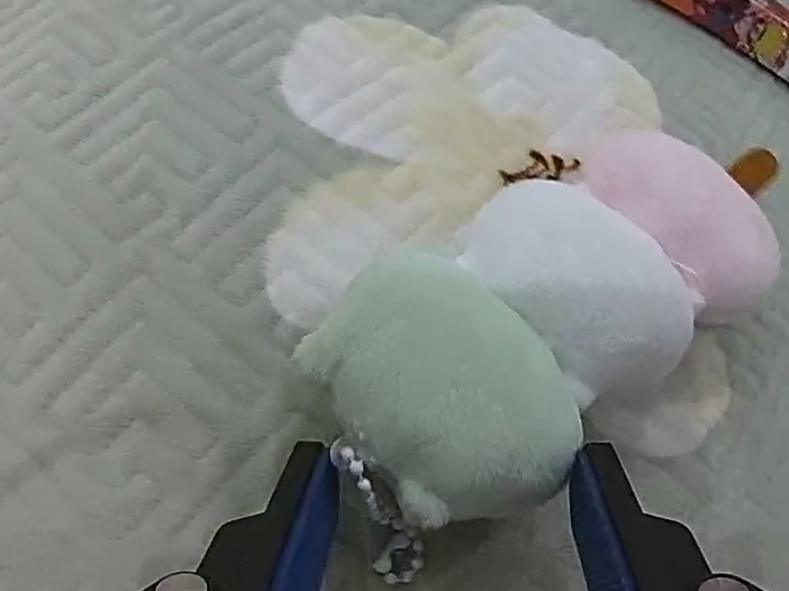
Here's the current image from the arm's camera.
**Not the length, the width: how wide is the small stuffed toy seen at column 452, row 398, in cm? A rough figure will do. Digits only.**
4

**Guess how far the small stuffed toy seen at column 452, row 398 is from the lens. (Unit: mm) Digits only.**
116

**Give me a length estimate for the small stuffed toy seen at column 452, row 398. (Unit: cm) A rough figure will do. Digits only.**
5

